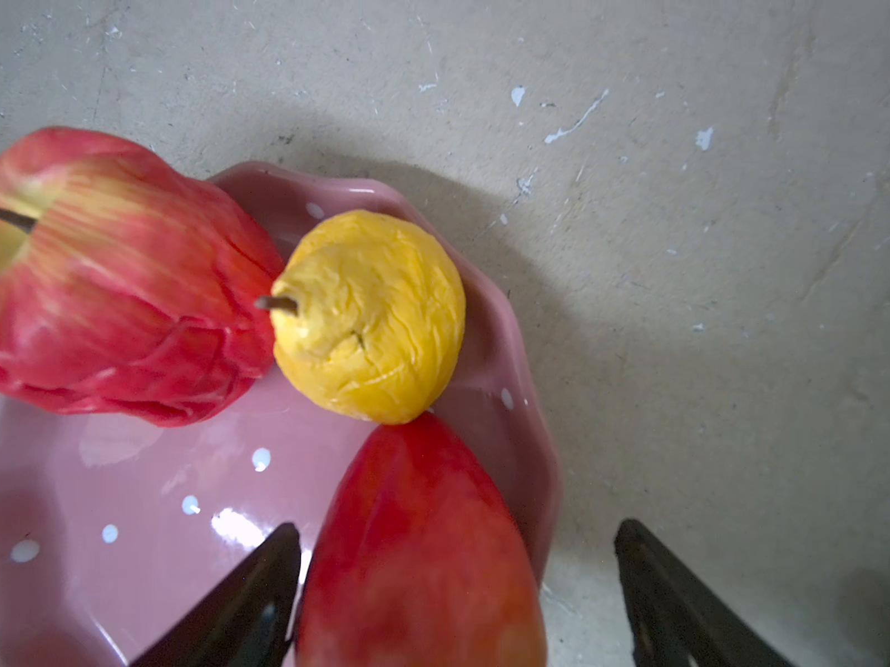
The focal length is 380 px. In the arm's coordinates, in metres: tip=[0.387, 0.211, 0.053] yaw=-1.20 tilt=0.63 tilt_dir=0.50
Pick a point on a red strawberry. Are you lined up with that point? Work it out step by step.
Red strawberry: pixel (419, 549)
Where the gripper would land if lowered vertically: (456, 546)
Error right in the image ≈ -0.007 m
Error up in the image ≈ 0.005 m
Image right, in the arm's axes = (cos(yaw), sin(yaw)) = (cos(-1.20), sin(-1.20)) = (0.362, -0.932)
Image up, in the arm's axes = (-sin(yaw), cos(yaw)) = (0.932, 0.362)
Move = error right · image right + error up · image up = -0.007 · (0.362, -0.932) + 0.005 · (0.932, 0.362) = (0.002, 0.008) m
Target = tip + move = (0.387, 0.211) + (0.002, 0.008) = (0.389, 0.219) m
Length of the move = √(0.002² + 0.008²) = 0.008 m
Lined up (within 0.02 m)? 0.008 < 0.02, so yes
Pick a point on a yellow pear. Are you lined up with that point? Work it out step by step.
Yellow pear: pixel (372, 318)
Where the gripper would land if lowered vertically: (456, 546)
Error right in the image ≈ -0.017 m
Error up in the image ≈ 0.051 m
Image right, in the arm's axes = (cos(yaw), sin(yaw)) = (cos(-1.20), sin(-1.20)) = (0.362, -0.932)
Image up, in the arm's axes = (-sin(yaw), cos(yaw)) = (0.932, 0.362)
Move = error right · image right + error up · image up = -0.017 · (0.362, -0.932) + 0.051 · (0.932, 0.362) = (0.041, 0.034) m
Target = tip + move = (0.387, 0.211) + (0.041, 0.034) = (0.428, 0.245) m
Length of the move = √(0.041² + 0.034²) = 0.053 m
Lined up (within 0.02 m)? 0.053 ≥ 0.02, so no
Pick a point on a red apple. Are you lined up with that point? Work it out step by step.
Red apple: pixel (95, 277)
Where the gripper would land if lowered vertically: (456, 546)
Error right in the image ≈ -0.068 m
Error up in the image ≈ 0.057 m
Image right, in the arm's axes = (cos(yaw), sin(yaw)) = (cos(-1.20), sin(-1.20)) = (0.362, -0.932)
Image up, in the arm's axes = (-sin(yaw), cos(yaw)) = (0.932, 0.362)
Move = error right · image right + error up · image up = -0.068 · (0.362, -0.932) + 0.057 · (0.932, 0.362) = (0.029, 0.084) m
Target = tip + move = (0.387, 0.211) + (0.029, 0.084) = (0.416, 0.295) m
Length of the move = √(0.029² + 0.084²) = 0.089 m
Lined up (within 0.02 m)? 0.089 ≥ 0.02, so no
